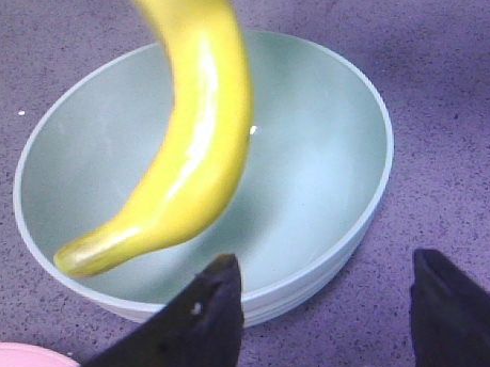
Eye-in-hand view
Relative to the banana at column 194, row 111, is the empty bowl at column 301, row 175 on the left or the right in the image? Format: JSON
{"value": "right"}
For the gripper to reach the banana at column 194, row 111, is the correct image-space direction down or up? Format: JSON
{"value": "up"}
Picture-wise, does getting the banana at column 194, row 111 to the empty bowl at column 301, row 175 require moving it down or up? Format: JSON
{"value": "down"}
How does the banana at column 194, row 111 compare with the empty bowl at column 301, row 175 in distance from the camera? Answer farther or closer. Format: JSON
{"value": "closer"}
